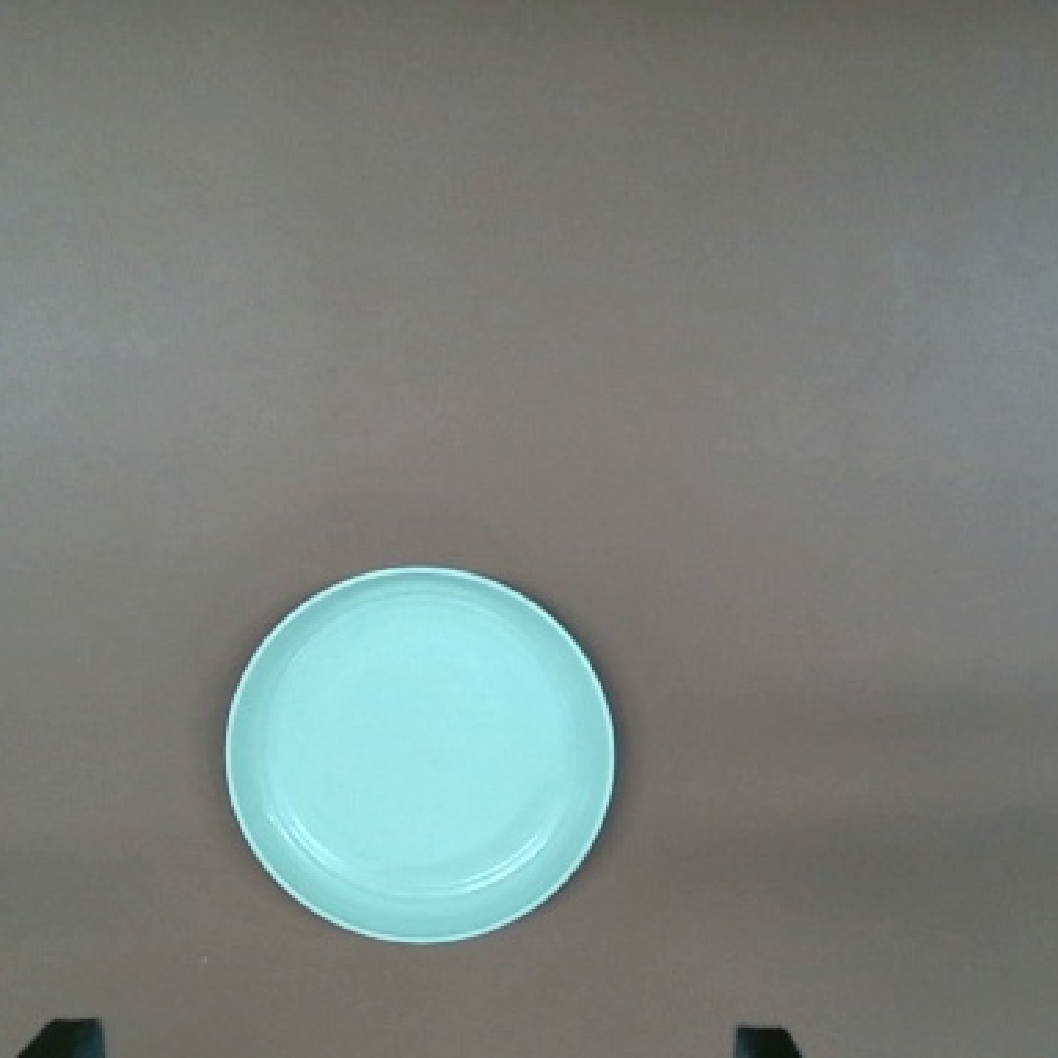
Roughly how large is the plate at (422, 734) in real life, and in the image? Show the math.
Actual span ≈ 19.8 cm
Edges: (227, 754), (613, 754)
Apparent span = 613 - 227 = 386 px
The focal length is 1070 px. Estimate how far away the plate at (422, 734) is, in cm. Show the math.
Depth = focal length · actual span / apparent span = 1070 · 19.8 / 386 = 54.9 cm
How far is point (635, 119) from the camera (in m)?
0.514
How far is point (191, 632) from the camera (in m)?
0.558
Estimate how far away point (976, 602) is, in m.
0.554
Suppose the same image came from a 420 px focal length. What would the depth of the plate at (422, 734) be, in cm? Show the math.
Depth = focal length · actual span / apparent span = 420 · 19.8 / 386 = 21.5 cm
